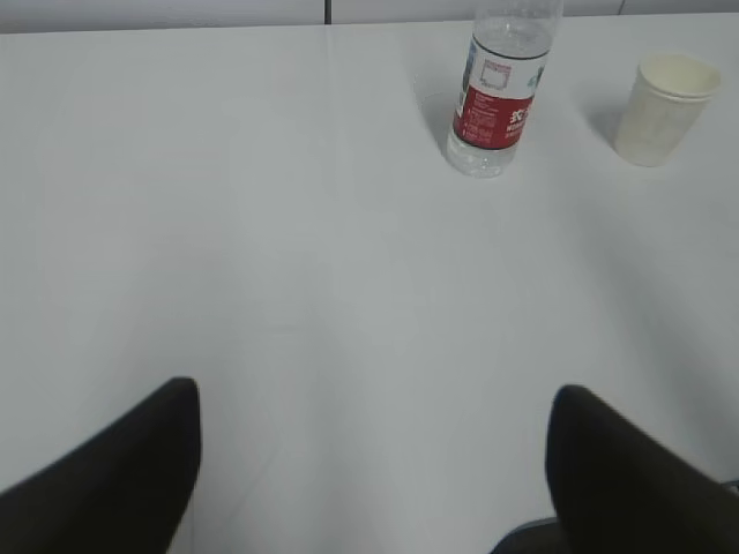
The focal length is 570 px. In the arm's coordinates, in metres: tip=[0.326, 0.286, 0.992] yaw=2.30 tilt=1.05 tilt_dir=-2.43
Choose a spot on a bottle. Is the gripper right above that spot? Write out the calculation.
Bottle: at (493, 99)
Where the gripper would land: below the picture
Error right in the picture: about 0.096 m
Error up in the picture: about 0.325 m
Picture right, in the arm's axes = (cos(yaw), sin(yaw)) = (cos(2.30), sin(2.30)) = (-0.666, 0.746)
Picture up, in the arm's axes = (-sin(yaw), cos(yaw)) = (-0.746, -0.666)
Move = error right * picture right + error up * picture up = 0.096 * (-0.666, 0.746) + 0.325 * (-0.746, -0.666) = (-0.306, -0.145) m
Goal = tip + move = (0.326, 0.286) + (-0.306, -0.145) = (0.020, 0.141) m
Distance to move = sqrt((-0.306)^2 + (-0.145)^2) = 0.339 m
Lined up (within 0.02 m)? 0.339 >= 0.02, so no
